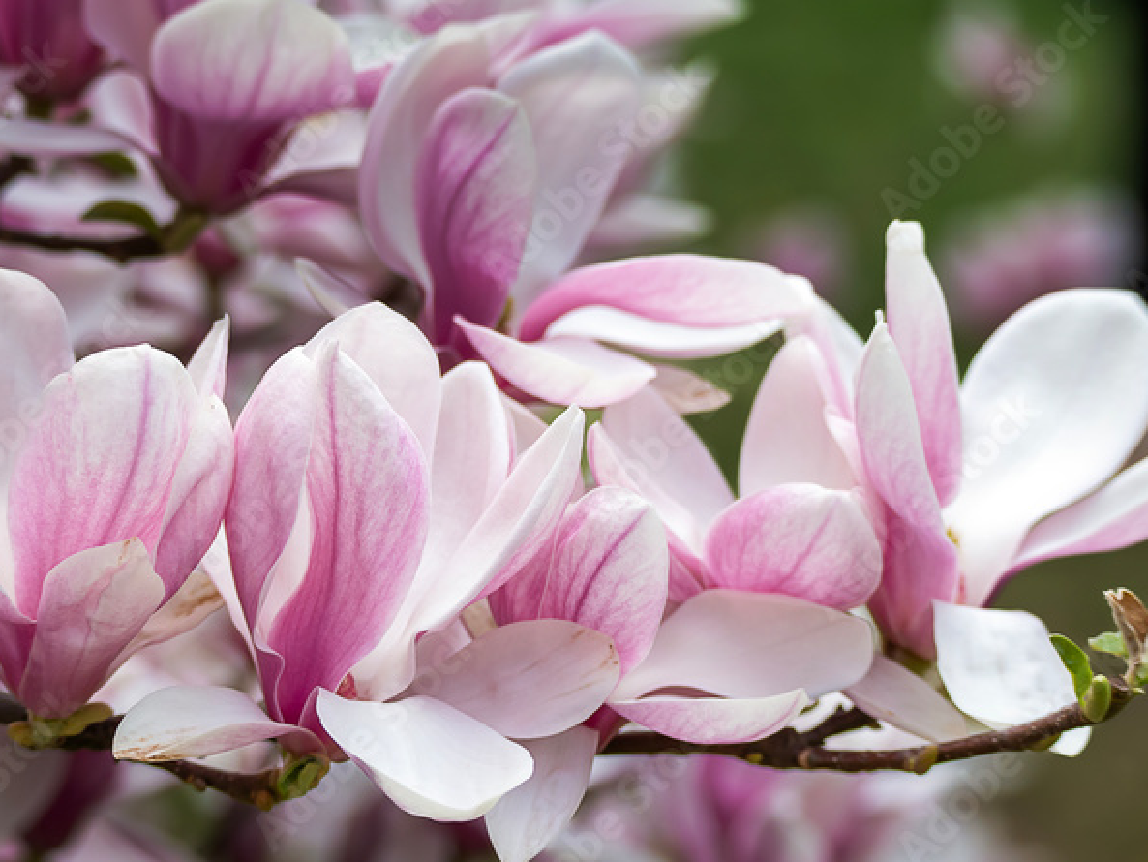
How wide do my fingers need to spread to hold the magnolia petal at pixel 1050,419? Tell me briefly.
The magnolia petal at pixel 1050,419: about 3.7 centimeters.
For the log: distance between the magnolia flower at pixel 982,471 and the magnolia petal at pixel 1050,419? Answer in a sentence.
That's roughly 1.9 centimeters.
